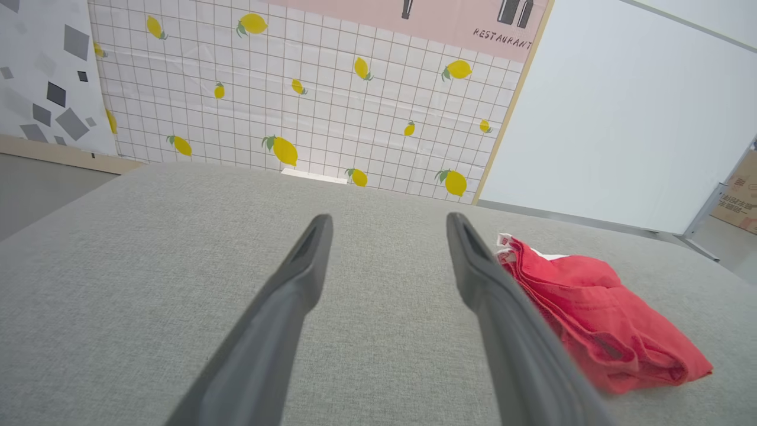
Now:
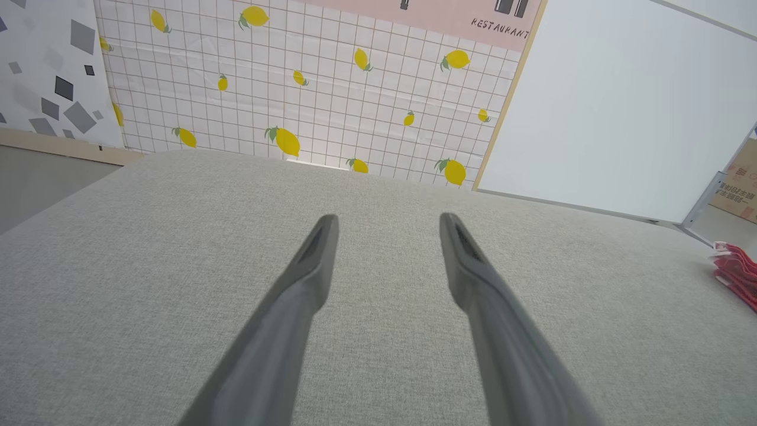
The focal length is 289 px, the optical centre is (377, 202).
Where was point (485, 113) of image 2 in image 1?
[486, 124]
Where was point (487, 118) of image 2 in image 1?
[489, 129]
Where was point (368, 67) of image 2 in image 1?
[368, 77]
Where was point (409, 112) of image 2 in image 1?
[410, 122]
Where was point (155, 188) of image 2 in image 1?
[142, 204]
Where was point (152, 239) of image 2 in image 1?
[134, 263]
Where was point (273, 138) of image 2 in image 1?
[270, 147]
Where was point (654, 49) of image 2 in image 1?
[656, 61]
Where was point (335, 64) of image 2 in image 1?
[335, 73]
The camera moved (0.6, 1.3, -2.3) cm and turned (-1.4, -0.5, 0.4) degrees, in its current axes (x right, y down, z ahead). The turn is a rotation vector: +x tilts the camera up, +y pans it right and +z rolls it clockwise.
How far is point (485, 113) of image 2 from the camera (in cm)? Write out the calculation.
Same point in image 1: (486, 124)
Lens distortion: small
Without the rotation = (486, 124) rotated by (1.4, 0.5, -0.4) degrees = (489, 115)
Shift in x = 489 - 485 = 4 px, too small to triangulate
Estimated depth ≈ 91.4 cm
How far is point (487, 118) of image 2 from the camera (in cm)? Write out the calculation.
Same point in image 1: (489, 129)
Lens distortion: small
Without the rotation = (489, 129) rotated by (1.4, 0.5, -0.4) degrees = (492, 120)
Shift in x = 492 - 487 = 5 px, too small to triangulate
Estimated depth ≈ 92.1 cm
